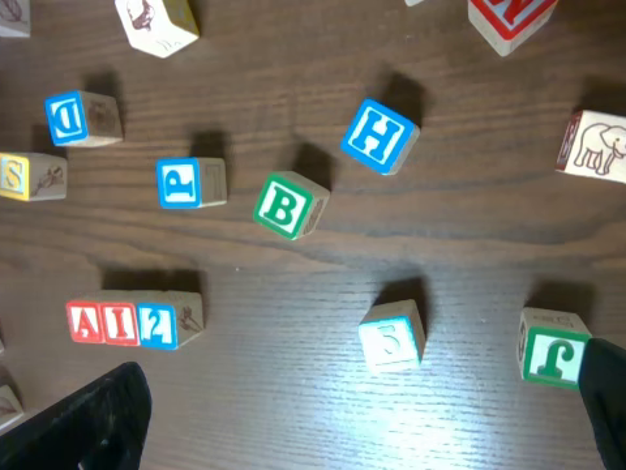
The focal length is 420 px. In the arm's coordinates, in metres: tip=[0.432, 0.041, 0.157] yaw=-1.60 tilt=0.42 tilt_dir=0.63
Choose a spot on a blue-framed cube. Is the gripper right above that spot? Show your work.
Blue-framed cube: at (189, 176)
Spot straight below the gripper: (426, 265)
Offset right in the image: about -0.138 m
Offset up in the image: about 0.052 m
Image right, in the arm's axes = (cos(yaw), sin(yaw)) = (cos(-1.60), sin(-1.60)) = (-0.029, -1.000)
Image up, in the arm's axes = (-sin(yaw), cos(yaw)) = (1.000, -0.029)
Move = offset right * image right + offset up * image up = -0.138 * (-0.029, -1.000) + 0.052 * (1.000, -0.029) = (0.056, 0.136) m
New position = tip + move = (0.432, 0.041) + (0.056, 0.136) = (0.488, 0.177) m
Distance to move = sqrt(0.056^2 + 0.136^2) = 0.147 m
Lined up (within 0.02 m)? 0.147 >= 0.02, so no
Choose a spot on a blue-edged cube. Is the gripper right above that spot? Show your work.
Blue-edged cube: at (82, 112)
Spot straight below the gripper: (426, 265)
Offset right in the image: about -0.214 m
Offset up in the image: about 0.093 m
Image right, in the arm's axes = (cos(yaw), sin(yaw)) = (cos(-1.60), sin(-1.60)) = (-0.029, -1.000)
Image up, in the arm's axes = (-sin(yaw), cos(yaw)) = (1.000, -0.029)
Move = offset right * image right + offset up * image up = -0.214 * (-0.029, -1.000) + 0.093 * (1.000, -0.029) = (0.099, 0.211) m
New position = tip + move = (0.432, 0.041) + (0.099, 0.211) = (0.531, 0.252) m
Distance to move = sqrt(0.099^2 + 0.211^2) = 0.233 m
Lined up (within 0.02 m)? 0.233 >= 0.02, so no
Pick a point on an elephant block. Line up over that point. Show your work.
Elephant block: at (607, 139)
Spot straight below the gripper: (426, 265)
Offset right in the image: about 0.084 m
Offset up in the image: about 0.068 m
Image right, in the arm's axes = (cos(yaw), sin(yaw)) = (cos(-1.60), sin(-1.60)) = (-0.029, -1.000)
Image up, in the arm's axes = (-sin(yaw), cos(yaw)) = (1.000, -0.029)
Move = offset right * image right + offset up * image up = 0.084 * (-0.029, -1.000) + 0.068 * (1.000, -0.029) = (0.066, -0.086) m
New position = tip + move = (0.432, 0.041) + (0.066, -0.086) = (0.498, -0.045) m
Distance to move = sqrt(0.066^2 + (-0.086)^2) = 0.108 m
Already lined up (within 0.02 m)? 0.108 >= 0.02, so no
